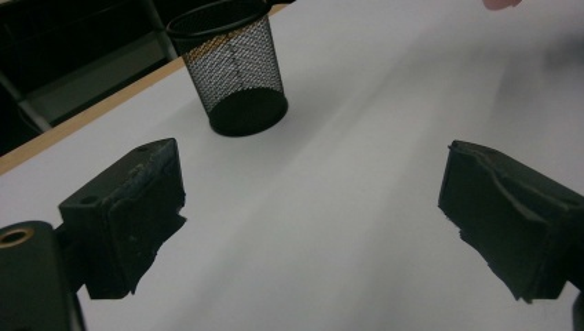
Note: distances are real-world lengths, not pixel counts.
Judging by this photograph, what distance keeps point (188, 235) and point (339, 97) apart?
0.640ft

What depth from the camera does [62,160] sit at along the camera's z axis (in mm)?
310

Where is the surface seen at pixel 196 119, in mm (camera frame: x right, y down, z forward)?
(-104, -50, 325)

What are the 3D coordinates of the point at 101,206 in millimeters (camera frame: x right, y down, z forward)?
(-40, 8, 62)

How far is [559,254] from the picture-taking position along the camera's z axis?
0.061 meters

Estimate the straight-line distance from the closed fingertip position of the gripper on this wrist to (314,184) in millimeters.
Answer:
112

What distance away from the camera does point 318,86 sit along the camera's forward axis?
1.078ft

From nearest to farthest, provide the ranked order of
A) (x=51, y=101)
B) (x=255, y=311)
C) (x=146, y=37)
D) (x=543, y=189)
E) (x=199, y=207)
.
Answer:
(x=543, y=189) < (x=255, y=311) < (x=199, y=207) < (x=51, y=101) < (x=146, y=37)

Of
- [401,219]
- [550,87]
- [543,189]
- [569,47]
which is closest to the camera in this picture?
[543,189]

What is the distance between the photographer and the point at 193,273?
185 millimetres

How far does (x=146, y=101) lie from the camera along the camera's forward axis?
38.1 cm

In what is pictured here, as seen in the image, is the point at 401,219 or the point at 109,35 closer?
the point at 401,219

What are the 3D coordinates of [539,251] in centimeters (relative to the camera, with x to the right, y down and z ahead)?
(5.2, 1.8, 6.3)

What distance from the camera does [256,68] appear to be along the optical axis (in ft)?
0.834

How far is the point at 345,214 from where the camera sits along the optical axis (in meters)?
0.198

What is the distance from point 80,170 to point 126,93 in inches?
8.03

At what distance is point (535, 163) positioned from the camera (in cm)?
20.1

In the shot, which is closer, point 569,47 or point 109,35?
point 569,47

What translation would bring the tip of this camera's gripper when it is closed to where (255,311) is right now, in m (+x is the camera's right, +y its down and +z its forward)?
(-0.030, 0.076, 0.049)

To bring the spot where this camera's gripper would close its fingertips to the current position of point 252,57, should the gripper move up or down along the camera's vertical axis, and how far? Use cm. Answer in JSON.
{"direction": "up", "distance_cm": 9.1}

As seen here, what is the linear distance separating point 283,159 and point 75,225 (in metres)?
0.192

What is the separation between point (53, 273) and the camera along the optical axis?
0.171 ft

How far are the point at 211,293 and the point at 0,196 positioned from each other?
25.9 cm

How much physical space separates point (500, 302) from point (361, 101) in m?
0.200

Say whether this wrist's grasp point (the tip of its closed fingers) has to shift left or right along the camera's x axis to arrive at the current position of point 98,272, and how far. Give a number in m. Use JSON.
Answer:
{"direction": "left", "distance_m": 0.053}

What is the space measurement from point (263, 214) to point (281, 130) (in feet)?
0.321

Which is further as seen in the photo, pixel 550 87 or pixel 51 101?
pixel 51 101
